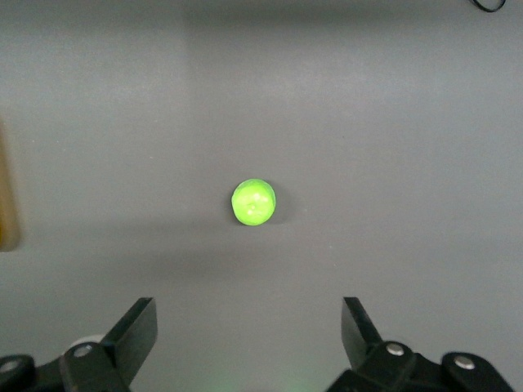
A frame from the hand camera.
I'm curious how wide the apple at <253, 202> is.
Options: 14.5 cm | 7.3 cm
7.3 cm
